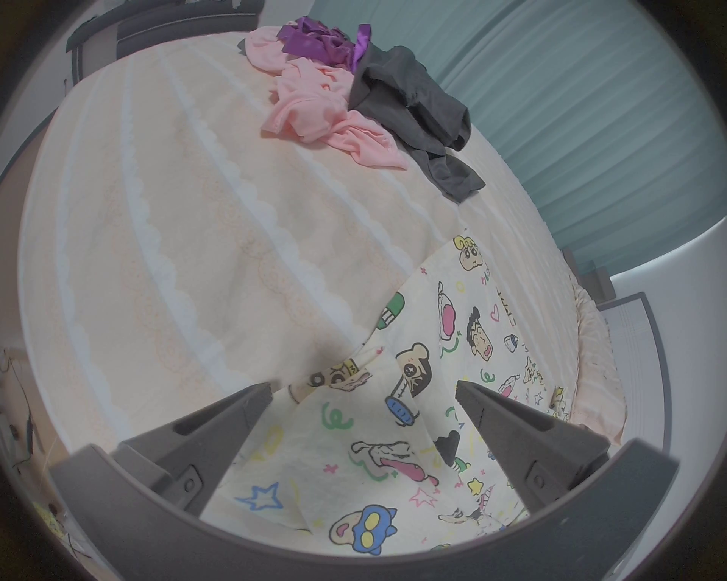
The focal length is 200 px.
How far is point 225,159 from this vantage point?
126 millimetres

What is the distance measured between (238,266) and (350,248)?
8.3 cm

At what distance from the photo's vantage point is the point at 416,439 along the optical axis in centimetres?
10.0

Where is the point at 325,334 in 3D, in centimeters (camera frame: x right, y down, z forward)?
(-2.4, 2.9, 12.5)

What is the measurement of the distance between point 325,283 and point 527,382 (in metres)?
0.31

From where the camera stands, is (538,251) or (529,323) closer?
(529,323)

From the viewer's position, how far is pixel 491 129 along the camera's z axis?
0.87 m

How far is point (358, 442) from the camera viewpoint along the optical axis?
0.10m

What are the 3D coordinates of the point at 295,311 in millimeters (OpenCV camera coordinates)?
(-43, 13, 121)

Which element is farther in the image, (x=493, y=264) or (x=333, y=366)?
(x=493, y=264)

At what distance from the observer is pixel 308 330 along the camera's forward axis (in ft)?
0.40

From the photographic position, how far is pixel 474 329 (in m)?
0.19

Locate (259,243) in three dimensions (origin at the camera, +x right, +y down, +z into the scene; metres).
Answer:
(-0.070, -0.032, 0.122)

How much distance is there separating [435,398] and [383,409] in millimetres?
61

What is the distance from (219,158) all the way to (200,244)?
0.283 feet

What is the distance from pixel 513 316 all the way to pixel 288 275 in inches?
12.05

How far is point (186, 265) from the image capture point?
0.10 metres

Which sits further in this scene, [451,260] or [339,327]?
[451,260]

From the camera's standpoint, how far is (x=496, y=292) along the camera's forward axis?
22.1 cm

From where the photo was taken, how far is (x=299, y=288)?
12.6 centimetres

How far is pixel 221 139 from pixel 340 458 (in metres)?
0.27

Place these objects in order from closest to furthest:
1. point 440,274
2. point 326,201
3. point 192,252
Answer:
1. point 192,252
2. point 326,201
3. point 440,274

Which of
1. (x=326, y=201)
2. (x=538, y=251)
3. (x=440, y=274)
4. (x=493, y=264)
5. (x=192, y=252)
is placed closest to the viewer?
(x=192, y=252)
